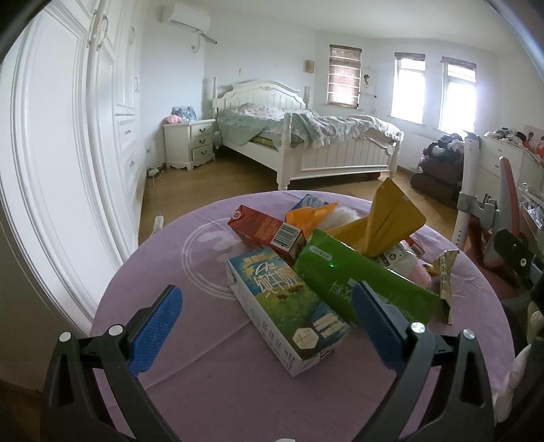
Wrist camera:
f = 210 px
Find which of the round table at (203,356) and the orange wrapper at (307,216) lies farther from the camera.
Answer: The orange wrapper
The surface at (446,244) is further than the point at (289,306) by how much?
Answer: 5.3 in
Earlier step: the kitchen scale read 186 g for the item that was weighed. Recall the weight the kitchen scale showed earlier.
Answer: 186 g
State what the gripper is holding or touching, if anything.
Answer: Nothing; the gripper is empty.
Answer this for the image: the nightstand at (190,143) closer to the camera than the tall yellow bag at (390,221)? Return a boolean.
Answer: False
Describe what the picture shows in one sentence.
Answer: A round purplish table in a bedroom holds a pile of boxes and wrappers, with blue-tipped gripper fingers in the foreground and a white bed behind.
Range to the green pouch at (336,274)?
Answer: 6.7 in
